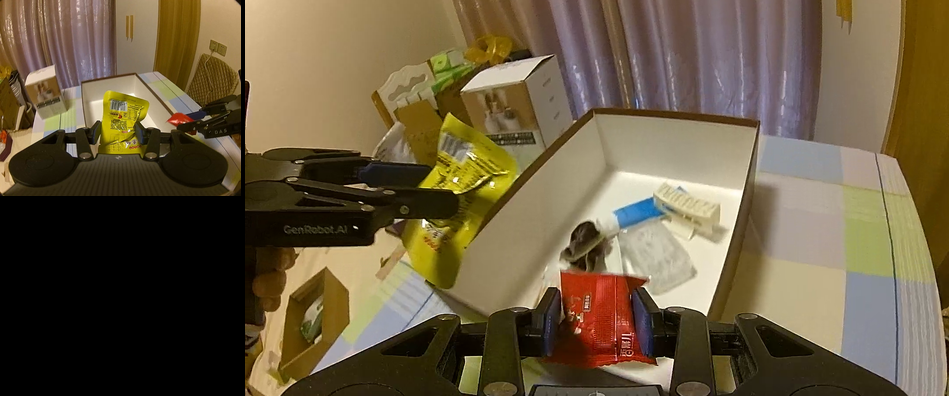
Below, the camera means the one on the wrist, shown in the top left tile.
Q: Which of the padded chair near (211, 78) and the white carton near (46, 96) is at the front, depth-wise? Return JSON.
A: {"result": "white carton"}
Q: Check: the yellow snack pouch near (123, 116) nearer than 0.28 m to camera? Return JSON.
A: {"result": true}
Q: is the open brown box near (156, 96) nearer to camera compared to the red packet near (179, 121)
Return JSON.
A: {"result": false}
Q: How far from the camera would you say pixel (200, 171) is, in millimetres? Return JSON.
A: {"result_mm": 37}
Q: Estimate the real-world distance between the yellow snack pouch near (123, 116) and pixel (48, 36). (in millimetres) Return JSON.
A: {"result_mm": 1306}
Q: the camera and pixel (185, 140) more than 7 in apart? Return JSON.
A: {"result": false}
